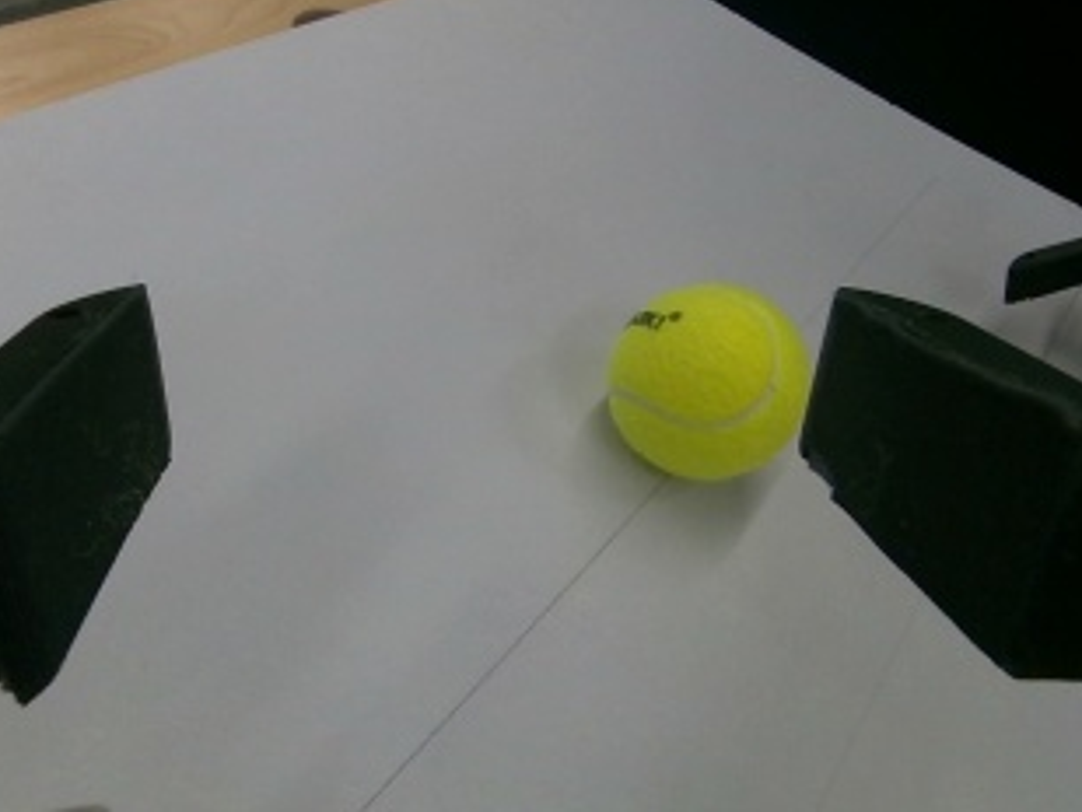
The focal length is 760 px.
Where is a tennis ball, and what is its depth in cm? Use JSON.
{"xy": [709, 383], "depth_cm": 23.5}
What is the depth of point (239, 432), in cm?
25.6
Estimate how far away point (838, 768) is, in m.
0.225
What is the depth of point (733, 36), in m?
0.515
